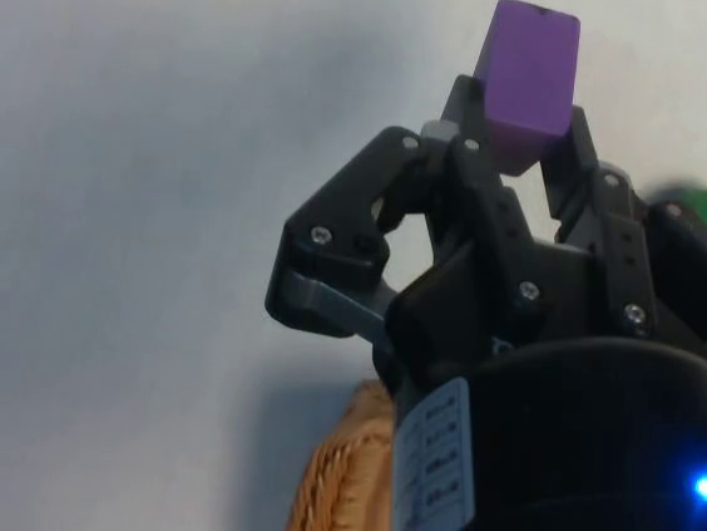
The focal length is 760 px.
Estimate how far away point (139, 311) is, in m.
0.405
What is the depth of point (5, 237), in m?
0.377
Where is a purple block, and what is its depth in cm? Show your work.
Position in the image: (524, 72)
Opposite edges: (514, 175), (532, 5)
Apparent size = √((532 − 514)² + (175 − 5)²) = 171 px
Physical size ≈ 4.9 cm
Depth = focal length × physical size ÷ apparent size = 760 × 4.9 ÷ 171 = 21.8 cm
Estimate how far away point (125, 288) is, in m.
0.396
